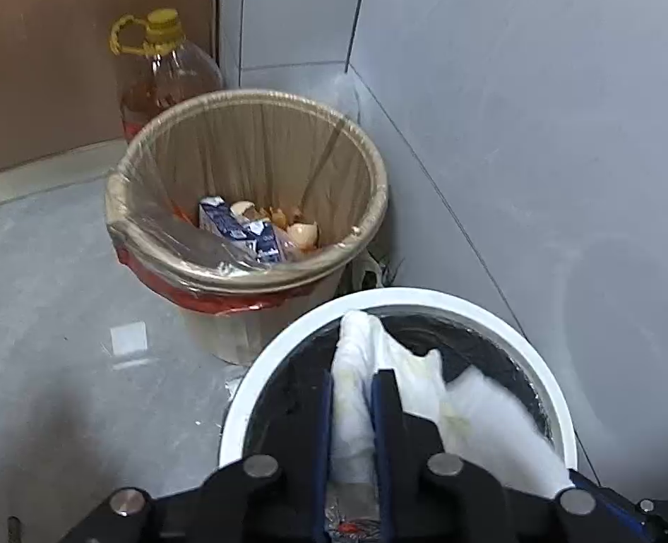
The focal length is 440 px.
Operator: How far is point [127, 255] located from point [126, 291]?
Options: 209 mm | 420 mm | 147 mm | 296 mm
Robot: 296 mm
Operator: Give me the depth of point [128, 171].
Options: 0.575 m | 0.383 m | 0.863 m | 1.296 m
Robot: 0.383 m
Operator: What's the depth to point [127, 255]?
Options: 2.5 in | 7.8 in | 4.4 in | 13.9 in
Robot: 13.9 in
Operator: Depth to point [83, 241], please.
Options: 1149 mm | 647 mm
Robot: 647 mm
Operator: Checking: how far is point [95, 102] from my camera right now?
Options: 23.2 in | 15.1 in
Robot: 23.2 in
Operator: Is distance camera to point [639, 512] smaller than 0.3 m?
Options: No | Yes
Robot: Yes
